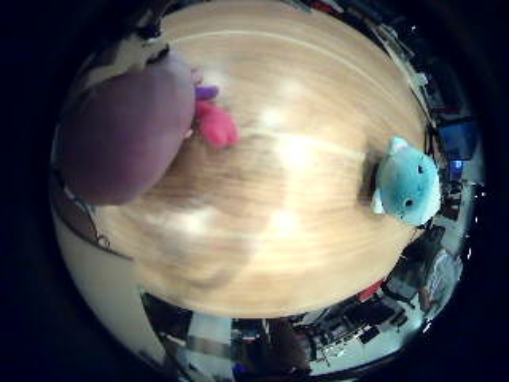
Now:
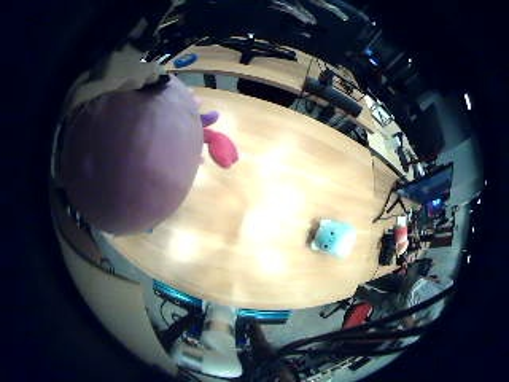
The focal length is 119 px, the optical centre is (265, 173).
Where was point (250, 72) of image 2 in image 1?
out of view
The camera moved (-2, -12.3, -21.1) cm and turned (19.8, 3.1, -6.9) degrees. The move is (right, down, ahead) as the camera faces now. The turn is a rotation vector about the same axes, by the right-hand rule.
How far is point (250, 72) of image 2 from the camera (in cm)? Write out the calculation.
In image 1: out of view, so can't triangulate
Depth by eye ≈ 39.9 cm
